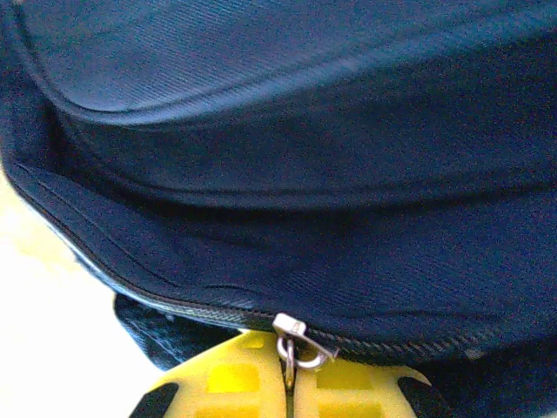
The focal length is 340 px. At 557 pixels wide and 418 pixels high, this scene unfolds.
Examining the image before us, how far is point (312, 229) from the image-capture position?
107mm

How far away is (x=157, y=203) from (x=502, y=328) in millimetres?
109

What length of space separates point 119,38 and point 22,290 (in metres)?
0.164

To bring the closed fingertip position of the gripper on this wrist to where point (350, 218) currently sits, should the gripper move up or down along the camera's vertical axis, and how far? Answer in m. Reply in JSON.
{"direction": "up", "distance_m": 0.034}

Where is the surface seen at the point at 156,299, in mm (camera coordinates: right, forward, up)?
(-33, 90, -24)

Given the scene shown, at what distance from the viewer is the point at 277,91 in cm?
9.5

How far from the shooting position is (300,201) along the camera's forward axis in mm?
106

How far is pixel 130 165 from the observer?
12.3cm

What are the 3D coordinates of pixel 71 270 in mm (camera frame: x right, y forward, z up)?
(-115, 185, -33)

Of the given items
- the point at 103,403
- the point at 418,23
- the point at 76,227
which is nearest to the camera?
the point at 418,23

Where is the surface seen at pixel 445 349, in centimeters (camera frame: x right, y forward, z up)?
(3.5, 7.1, -3.0)

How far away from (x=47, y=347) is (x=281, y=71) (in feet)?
0.651

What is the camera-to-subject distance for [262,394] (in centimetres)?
6.0

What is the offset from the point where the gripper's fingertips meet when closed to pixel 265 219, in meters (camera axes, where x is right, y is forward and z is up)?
(-0.007, 0.019, 0.033)

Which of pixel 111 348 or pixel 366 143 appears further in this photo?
pixel 111 348

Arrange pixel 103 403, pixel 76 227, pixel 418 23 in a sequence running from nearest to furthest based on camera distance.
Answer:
pixel 418 23
pixel 76 227
pixel 103 403

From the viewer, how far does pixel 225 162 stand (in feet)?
0.368

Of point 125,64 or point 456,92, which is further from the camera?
point 125,64

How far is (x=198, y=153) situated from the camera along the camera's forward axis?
0.374 feet

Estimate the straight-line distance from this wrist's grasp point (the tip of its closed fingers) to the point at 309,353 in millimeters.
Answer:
22

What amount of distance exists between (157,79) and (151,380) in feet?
0.457

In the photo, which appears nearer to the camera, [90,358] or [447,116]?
[447,116]

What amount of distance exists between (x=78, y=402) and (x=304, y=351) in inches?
6.67

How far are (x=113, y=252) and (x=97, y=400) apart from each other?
12.3cm

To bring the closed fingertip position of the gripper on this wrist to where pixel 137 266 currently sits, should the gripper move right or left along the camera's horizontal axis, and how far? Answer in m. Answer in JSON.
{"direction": "left", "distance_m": 0.043}

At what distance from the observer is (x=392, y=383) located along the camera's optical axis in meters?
0.061

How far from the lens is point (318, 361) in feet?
0.229
